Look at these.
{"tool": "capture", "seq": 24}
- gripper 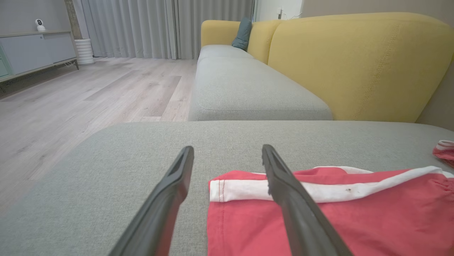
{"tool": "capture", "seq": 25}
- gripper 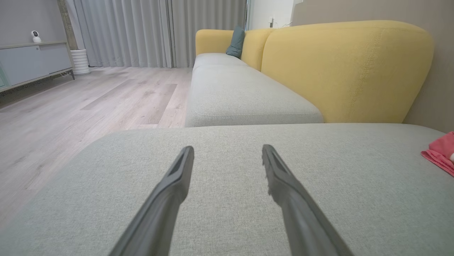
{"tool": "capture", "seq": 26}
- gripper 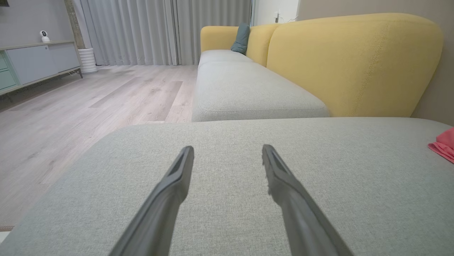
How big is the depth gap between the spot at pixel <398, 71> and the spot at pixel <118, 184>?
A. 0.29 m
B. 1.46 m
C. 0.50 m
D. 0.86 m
A
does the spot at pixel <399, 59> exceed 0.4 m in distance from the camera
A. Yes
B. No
A
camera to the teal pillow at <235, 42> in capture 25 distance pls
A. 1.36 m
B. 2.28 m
B
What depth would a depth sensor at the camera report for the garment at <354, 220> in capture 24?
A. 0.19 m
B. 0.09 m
A
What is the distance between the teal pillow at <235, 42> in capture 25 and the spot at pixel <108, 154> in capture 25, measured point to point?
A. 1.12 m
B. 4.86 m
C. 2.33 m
C
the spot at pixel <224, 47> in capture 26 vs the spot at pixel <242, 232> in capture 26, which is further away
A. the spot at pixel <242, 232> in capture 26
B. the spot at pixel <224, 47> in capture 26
B
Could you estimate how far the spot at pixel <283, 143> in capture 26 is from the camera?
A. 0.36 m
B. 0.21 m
A
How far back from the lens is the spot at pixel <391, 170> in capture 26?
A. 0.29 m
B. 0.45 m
A
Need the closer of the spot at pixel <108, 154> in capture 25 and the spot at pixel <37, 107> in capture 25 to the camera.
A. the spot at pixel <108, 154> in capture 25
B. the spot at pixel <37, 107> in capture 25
A
